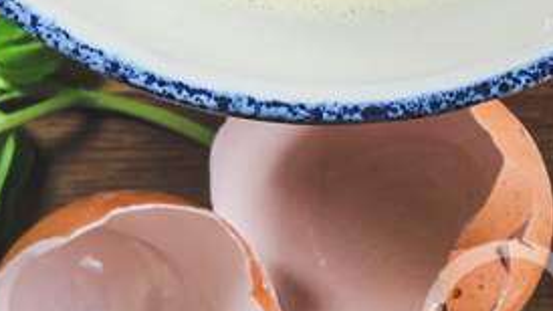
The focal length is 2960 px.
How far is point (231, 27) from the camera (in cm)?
42.6
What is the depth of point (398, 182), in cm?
46.0
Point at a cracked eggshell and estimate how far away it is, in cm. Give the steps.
Position in the image: (388, 235)
Endpoints: (214, 206), (545, 251)
Apparent size = √((545 − 214)² + (251 − 206)²) = 334 px
Actual size ≈ 5.1 cm
Distance from the camera = focal length × actual size ÷ apparent size = 2960 × 5.1 ÷ 334 = 45.2 cm
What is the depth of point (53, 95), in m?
0.449
